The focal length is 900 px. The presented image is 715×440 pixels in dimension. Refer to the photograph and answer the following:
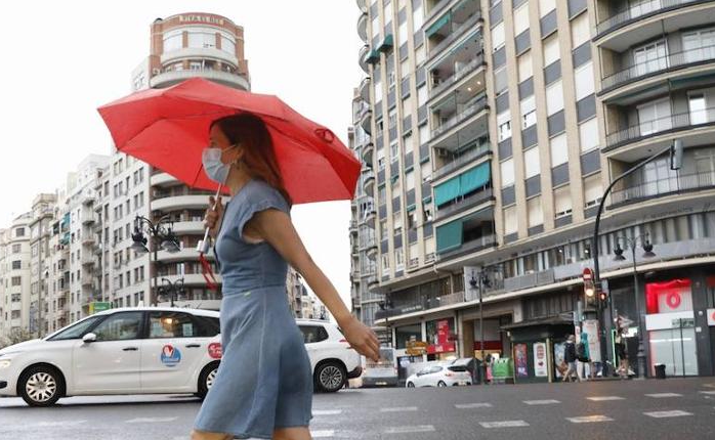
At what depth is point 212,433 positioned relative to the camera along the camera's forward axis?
3.18m

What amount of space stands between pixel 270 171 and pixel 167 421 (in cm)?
784

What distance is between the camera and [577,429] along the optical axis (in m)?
8.84

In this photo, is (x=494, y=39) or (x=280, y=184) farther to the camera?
(x=494, y=39)

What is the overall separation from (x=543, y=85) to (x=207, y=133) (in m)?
44.1

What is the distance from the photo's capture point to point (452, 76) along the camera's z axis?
56088 millimetres

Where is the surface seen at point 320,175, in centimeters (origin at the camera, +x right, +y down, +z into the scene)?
(-16, -18, 376)

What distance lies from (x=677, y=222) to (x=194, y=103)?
39.0m

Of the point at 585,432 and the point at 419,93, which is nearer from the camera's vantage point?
the point at 585,432

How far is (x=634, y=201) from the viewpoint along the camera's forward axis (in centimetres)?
4005

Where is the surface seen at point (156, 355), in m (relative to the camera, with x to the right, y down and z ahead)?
(-3.20, 2.16, 14.26)

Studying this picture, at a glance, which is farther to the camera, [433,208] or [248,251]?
[433,208]

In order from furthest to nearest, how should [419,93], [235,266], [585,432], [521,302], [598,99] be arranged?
[419,93]
[521,302]
[598,99]
[585,432]
[235,266]

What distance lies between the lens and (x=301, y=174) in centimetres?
375

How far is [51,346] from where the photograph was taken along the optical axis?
46.6 feet

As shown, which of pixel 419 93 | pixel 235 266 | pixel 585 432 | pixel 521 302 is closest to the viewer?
pixel 235 266

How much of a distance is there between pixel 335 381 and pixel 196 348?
10.2 feet

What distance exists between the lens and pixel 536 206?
4672 centimetres

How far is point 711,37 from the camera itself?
4006 centimetres

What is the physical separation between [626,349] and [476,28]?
20701mm

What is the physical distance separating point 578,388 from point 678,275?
939 inches

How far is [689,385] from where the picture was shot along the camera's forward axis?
1961 cm

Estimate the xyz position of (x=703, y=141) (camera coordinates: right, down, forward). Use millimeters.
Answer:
(14743, -3339, 39081)
